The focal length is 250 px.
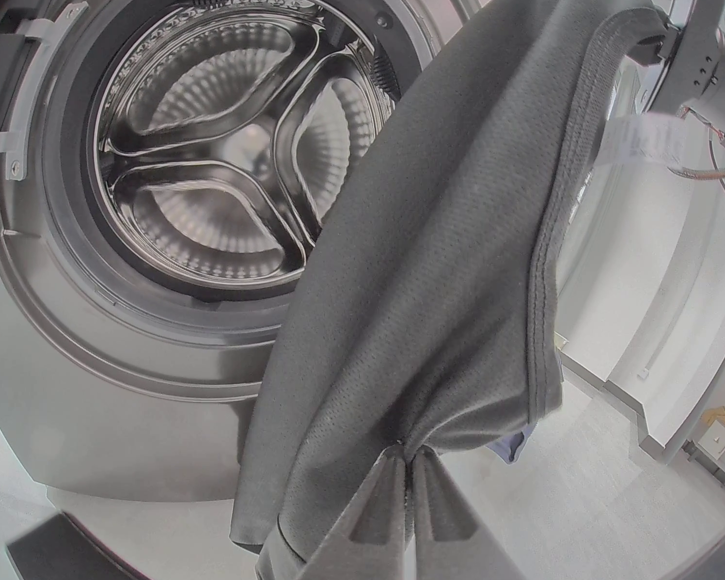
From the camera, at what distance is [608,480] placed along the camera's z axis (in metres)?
0.478

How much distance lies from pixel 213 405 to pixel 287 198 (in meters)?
0.359

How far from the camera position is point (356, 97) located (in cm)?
42.4

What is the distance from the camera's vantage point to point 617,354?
4.221ft

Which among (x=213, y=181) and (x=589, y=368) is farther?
(x=589, y=368)

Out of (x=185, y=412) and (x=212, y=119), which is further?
(x=212, y=119)

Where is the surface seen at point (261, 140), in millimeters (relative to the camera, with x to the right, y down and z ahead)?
(-171, -246, 379)

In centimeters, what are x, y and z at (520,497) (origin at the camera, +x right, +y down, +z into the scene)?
(36.9, 50.7, 40.9)

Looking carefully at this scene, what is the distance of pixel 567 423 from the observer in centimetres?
82.7

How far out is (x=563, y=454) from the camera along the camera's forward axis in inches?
23.65

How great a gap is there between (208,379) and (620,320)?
235.5cm

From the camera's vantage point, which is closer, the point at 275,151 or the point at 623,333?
the point at 275,151

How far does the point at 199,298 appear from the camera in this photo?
0.741 feet

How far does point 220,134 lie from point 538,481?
105.4cm

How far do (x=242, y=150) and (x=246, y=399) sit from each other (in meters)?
0.373

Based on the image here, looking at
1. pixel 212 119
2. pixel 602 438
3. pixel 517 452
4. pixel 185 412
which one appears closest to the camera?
pixel 185 412

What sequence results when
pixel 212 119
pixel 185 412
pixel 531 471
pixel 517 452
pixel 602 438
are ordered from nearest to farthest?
pixel 185 412
pixel 212 119
pixel 517 452
pixel 531 471
pixel 602 438

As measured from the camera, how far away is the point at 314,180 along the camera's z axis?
0.467 m

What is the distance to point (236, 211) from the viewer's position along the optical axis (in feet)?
1.386

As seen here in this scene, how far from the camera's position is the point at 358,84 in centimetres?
40.8

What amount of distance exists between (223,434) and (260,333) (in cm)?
13.6

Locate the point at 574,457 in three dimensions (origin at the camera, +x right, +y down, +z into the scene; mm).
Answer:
(753, 607, 587)

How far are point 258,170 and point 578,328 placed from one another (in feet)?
7.480
